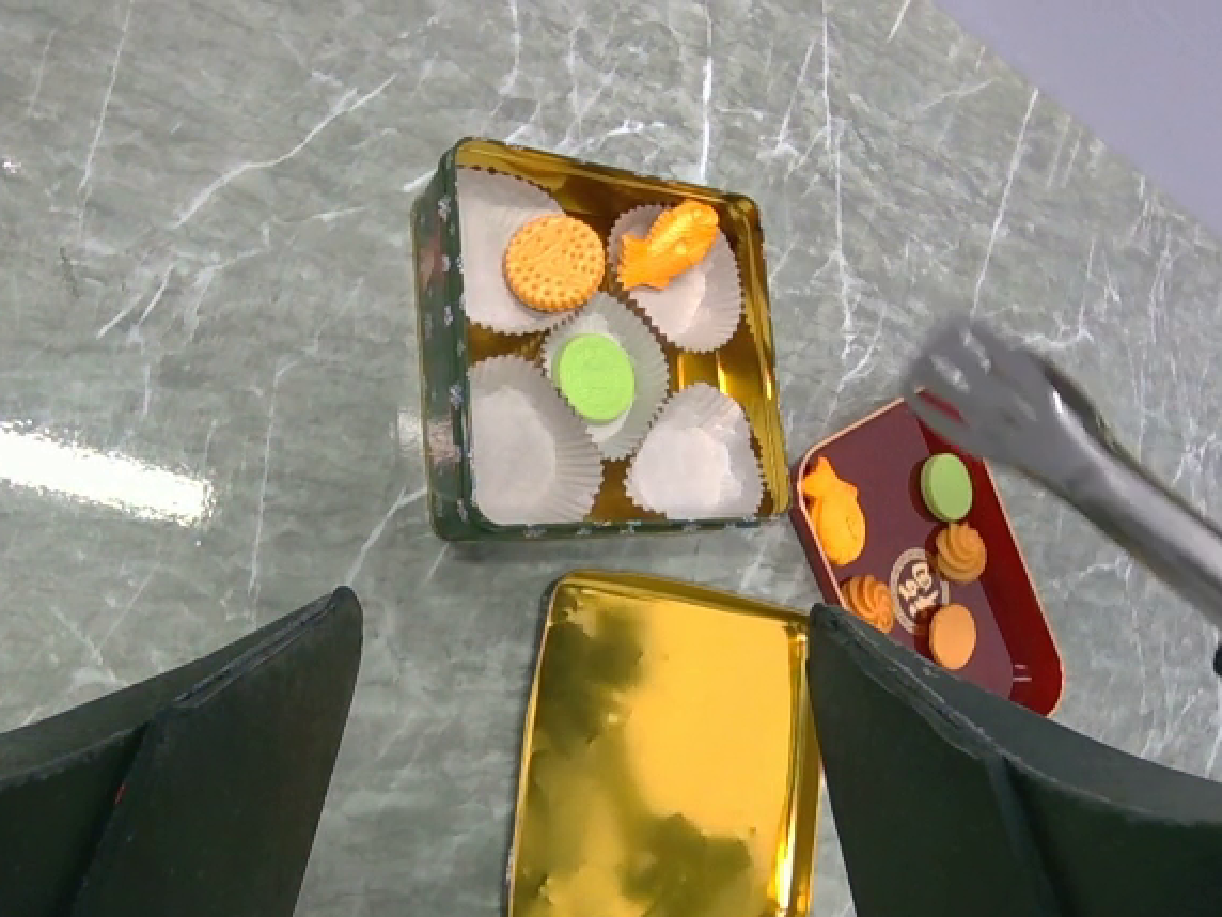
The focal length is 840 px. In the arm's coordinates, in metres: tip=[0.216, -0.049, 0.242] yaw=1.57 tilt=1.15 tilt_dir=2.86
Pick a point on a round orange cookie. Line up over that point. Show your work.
Round orange cookie: pixel (554, 257)
Spot straight below the gripper: (309, 646)
Offset right in the picture ≈ 0.094 m
Offset up in the picture ≈ 0.186 m
Picture right, in the arm's axes = (cos(yaw), sin(yaw)) = (cos(1.57), sin(1.57)) = (0.001, 1.000)
Picture up, in the arm's axes = (-sin(yaw), cos(yaw)) = (-1.000, 0.001)
Move = offset right · picture right + offset up · picture up = 0.094 · (0.001, 1.000) + 0.186 · (-1.000, 0.001) = (-0.186, 0.094) m
New position = tip + move = (0.216, -0.049) + (-0.186, 0.094) = (0.030, 0.045) m
Distance to move = √((-0.186)² + 0.094²) = 0.208 m
Lined up to begin with (within 0.02 m)? 0.208 ≥ 0.02, so no
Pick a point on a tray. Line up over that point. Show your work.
Tray: pixel (667, 791)
Spot straight below the gripper: (309, 646)
Offset right in the picture ≈ 0.179 m
Offset up in the picture ≈ -0.069 m
Picture right, in the arm's axes = (cos(yaw), sin(yaw)) = (cos(1.57), sin(1.57)) = (0.001, 1.000)
Picture up, in the arm's axes = (-sin(yaw), cos(yaw)) = (-1.000, 0.001)
Move = offset right · picture right + offset up · picture up = 0.179 · (0.001, 1.000) + (-0.069) · (-1.000, 0.001) = (0.069, 0.179) m
New position = tip + move = (0.216, -0.049) + (0.069, 0.179) = (0.285, 0.130) m
Distance to move = √(0.069² + 0.179²) = 0.192 m
Lined up to begin with (within 0.02 m)? 0.192 ≥ 0.02, so no
